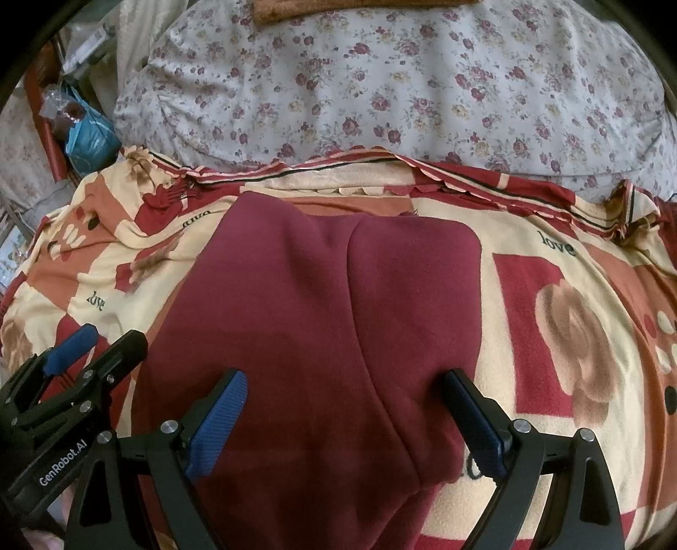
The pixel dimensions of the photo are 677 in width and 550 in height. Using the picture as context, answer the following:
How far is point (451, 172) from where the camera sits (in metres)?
0.307

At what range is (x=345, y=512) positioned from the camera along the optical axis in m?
0.078

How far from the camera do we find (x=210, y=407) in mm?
80

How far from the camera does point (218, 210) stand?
0.349m

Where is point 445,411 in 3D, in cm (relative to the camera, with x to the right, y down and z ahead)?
(4.4, 4.8, 9.8)

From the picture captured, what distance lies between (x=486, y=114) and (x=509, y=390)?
1.204 ft

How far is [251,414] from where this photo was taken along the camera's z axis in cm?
10.7

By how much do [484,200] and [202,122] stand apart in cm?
52.9

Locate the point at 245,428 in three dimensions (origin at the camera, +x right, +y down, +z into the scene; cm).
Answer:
(-4.3, 5.9, 10.3)

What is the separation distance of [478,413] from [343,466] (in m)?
0.056

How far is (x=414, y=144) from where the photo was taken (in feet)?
1.057

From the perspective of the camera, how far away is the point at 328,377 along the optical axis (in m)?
0.113

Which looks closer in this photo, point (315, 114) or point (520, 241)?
point (520, 241)

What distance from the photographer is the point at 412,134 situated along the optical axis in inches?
12.40

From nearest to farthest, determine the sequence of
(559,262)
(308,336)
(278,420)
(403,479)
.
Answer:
(403,479)
(278,420)
(308,336)
(559,262)

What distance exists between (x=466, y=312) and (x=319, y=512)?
0.378 feet

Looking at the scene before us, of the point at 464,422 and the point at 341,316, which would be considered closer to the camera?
the point at 464,422

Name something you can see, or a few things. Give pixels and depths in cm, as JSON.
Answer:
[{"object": "patterned blanket", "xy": [563, 322], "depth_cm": 16.2}, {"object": "dark red garment", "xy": [305, 322], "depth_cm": 13.2}]
